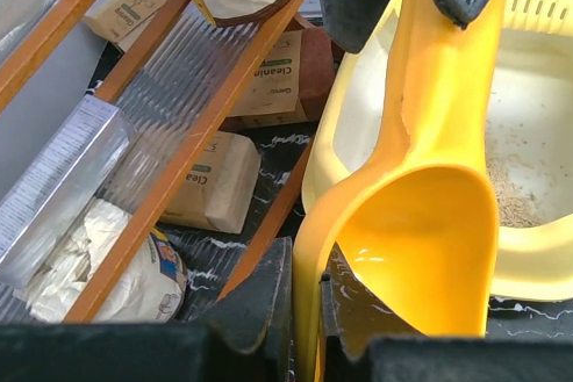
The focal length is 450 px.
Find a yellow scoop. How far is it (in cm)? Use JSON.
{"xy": [410, 218], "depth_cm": 14.2}
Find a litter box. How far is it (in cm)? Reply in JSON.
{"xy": [566, 96], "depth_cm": 49.9}
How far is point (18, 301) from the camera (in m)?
0.402
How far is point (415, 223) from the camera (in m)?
0.144
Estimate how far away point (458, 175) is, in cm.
11.8
